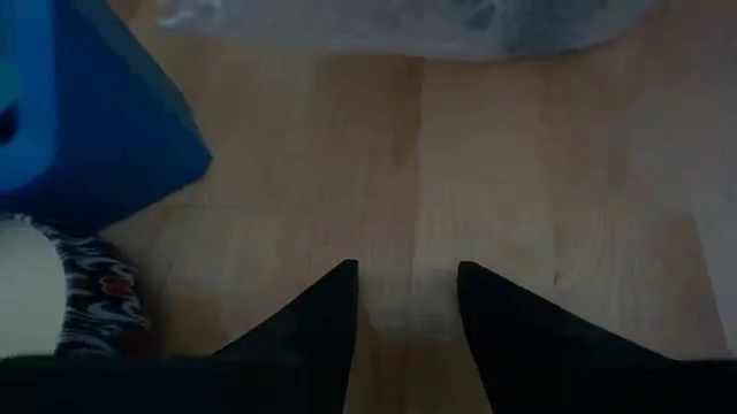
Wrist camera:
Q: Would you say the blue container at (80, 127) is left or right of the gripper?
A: It's left for the blue container at (80, 127).
